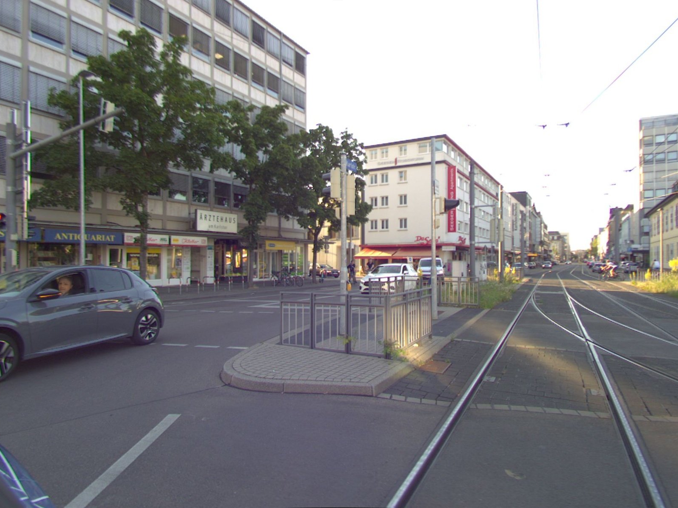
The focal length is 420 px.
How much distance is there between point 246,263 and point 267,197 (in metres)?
6.78

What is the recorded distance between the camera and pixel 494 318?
1171 centimetres

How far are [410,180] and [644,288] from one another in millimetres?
30500

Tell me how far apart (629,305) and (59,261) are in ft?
81.3

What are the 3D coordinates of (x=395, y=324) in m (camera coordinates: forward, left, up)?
(10.29, -1.38, -1.67)

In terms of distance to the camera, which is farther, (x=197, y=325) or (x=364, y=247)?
(x=364, y=247)

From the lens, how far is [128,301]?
23.5 ft

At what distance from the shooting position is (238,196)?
98.3 feet

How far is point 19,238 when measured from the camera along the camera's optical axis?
47.7ft

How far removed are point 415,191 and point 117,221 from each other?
116 feet

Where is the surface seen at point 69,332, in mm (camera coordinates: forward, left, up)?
(6121, 3891, -1108)

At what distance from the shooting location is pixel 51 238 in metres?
18.2

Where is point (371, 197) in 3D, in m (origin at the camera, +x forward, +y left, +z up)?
(53.38, -4.18, 7.02)

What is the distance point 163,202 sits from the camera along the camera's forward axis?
976 inches

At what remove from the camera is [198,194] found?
27021mm

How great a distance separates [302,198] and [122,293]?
750 inches

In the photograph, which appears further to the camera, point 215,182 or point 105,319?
point 215,182

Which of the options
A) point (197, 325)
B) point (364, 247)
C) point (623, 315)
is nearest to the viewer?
point (197, 325)

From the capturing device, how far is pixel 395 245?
5161 cm

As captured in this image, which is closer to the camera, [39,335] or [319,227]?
[39,335]

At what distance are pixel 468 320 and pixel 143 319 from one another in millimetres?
7845

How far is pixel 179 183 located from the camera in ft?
84.3

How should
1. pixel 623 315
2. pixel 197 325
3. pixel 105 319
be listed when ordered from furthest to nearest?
pixel 623 315 > pixel 197 325 > pixel 105 319
